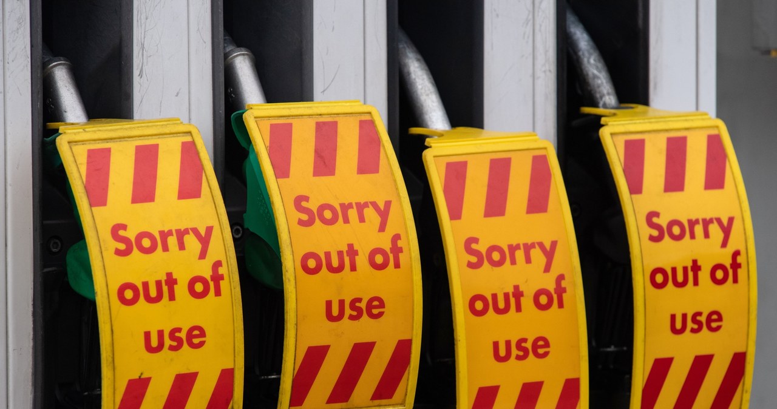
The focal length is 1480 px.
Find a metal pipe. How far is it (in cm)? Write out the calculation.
Pixel: (590, 64)
Opposite edges: (566, 6), (608, 108)
Size in the image = √((608 - 566)² + (108 - 6)²) = 110 px
Real size ≈ 9.5 cm
Depth = focal length × real size / size in the image = 1480 × 9.5 / 110 = 127.8 cm
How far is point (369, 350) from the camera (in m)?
1.089
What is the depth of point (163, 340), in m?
1.045
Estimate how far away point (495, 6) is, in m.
1.219
